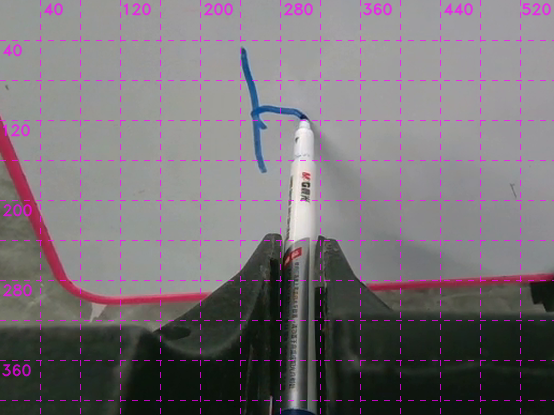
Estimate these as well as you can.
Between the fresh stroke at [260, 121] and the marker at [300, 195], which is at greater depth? the fresh stroke
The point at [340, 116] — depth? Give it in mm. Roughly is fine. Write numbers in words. two hundred millimetres
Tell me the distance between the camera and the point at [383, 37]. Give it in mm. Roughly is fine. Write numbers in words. one hundred seventy-nine millimetres
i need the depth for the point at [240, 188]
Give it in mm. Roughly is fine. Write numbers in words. two hundred twenty-two millimetres
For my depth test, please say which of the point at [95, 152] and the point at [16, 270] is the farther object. the point at [16, 270]
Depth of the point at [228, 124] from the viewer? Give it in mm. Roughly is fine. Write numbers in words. two hundred two millimetres
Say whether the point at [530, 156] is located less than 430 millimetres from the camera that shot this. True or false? true
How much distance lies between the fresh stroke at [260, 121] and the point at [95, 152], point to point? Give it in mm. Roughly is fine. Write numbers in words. seventy-three millimetres
